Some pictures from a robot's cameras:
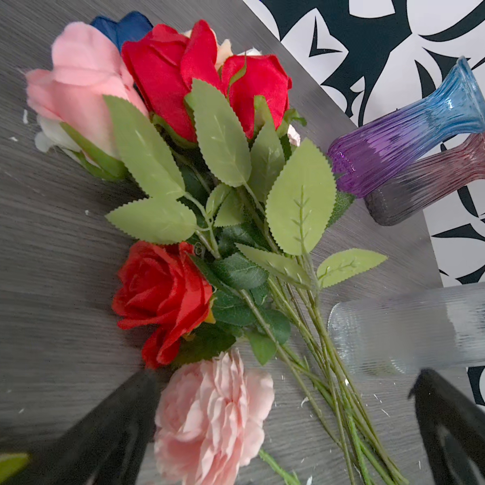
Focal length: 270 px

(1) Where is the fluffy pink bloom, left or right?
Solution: left
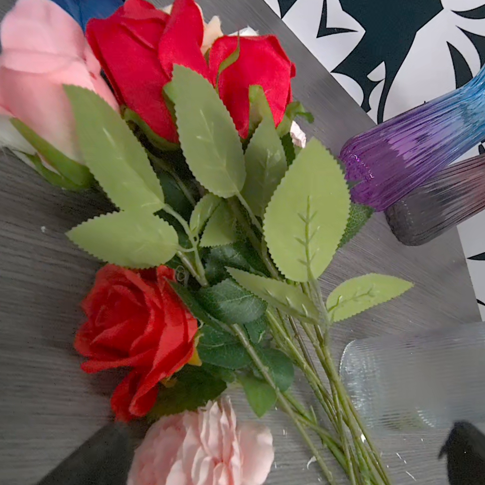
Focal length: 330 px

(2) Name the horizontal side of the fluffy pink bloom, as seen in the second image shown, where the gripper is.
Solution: right
